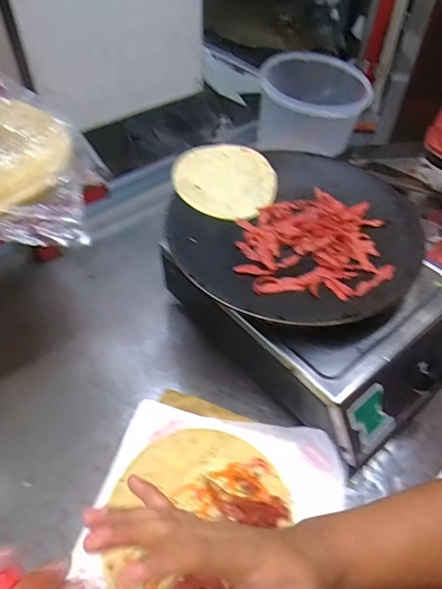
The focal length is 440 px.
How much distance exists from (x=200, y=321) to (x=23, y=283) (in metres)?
0.320

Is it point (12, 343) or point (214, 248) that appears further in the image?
point (12, 343)

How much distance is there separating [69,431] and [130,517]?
12.43 inches

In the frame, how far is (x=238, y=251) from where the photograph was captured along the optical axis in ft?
1.873

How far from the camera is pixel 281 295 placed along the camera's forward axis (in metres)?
0.510

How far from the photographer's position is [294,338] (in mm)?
520

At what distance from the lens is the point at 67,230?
40.1 centimetres

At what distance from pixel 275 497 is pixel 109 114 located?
67.0 centimetres

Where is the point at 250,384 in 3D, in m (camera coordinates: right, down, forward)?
(0.041, 0.125, 0.606)

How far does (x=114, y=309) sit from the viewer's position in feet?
2.322

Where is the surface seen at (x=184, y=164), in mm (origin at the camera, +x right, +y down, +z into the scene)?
(-54, -192, 645)

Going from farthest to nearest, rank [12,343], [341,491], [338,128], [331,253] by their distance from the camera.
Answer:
[338,128] → [12,343] → [331,253] → [341,491]

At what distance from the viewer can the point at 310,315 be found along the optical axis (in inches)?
19.37

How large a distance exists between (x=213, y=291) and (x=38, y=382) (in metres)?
0.301

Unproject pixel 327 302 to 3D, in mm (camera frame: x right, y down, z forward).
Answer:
(124, 9, 507)

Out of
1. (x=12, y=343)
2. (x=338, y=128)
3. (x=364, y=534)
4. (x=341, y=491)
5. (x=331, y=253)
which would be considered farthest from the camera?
(x=338, y=128)

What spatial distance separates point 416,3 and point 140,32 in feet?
1.662

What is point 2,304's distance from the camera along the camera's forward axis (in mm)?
719

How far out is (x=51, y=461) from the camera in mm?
536

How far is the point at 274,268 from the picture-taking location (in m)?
0.553

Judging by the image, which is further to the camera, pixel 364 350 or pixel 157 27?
pixel 157 27

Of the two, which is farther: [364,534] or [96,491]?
[96,491]

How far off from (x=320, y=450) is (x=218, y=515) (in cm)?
14.5
